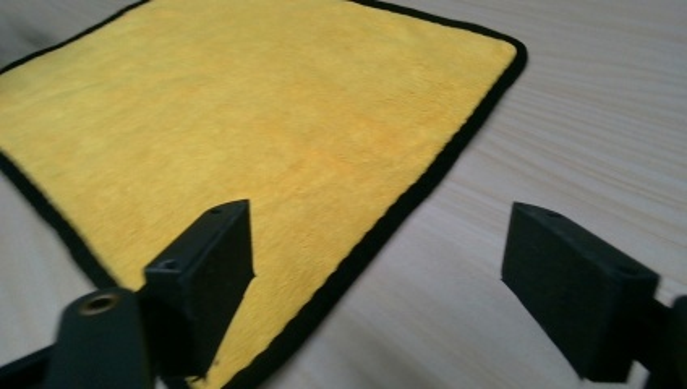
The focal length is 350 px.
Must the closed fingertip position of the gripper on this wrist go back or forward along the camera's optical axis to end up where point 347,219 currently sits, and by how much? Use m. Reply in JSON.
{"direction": "forward", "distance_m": 0.071}

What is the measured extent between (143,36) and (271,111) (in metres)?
0.190

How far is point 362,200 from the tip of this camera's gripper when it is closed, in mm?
78

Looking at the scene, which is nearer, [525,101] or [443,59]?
[525,101]

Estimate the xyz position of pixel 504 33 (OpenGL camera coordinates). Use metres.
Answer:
(0.125, 0.124, -0.270)

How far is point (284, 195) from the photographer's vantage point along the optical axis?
0.647 feet

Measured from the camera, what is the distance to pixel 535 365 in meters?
0.134

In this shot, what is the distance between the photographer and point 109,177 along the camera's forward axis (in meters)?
0.222

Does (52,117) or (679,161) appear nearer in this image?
(679,161)

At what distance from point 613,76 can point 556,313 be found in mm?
220

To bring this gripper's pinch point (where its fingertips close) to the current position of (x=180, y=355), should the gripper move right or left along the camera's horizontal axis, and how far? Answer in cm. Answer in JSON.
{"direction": "left", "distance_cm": 4.0}

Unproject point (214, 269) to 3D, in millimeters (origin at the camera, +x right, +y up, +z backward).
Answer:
(-27, -16, -73)

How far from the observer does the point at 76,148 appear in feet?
0.797

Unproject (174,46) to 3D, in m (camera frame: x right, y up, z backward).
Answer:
(-0.151, 0.132, -0.313)

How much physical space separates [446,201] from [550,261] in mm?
104

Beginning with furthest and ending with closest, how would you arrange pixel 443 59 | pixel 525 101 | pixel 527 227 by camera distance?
pixel 443 59, pixel 525 101, pixel 527 227

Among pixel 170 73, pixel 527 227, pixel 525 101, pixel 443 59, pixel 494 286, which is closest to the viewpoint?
pixel 527 227

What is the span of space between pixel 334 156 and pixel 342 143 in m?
0.012

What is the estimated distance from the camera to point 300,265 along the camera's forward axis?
17.1 cm

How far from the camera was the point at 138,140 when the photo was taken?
0.790ft

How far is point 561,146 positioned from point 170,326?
0.210m

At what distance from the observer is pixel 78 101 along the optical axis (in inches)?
10.93

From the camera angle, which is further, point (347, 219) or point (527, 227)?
point (347, 219)

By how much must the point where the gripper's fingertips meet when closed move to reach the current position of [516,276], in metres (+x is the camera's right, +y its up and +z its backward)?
(0.038, -0.016, 0.018)

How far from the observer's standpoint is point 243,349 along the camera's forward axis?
149 millimetres

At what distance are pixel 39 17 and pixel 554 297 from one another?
21.38 inches

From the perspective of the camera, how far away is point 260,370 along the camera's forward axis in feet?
0.471
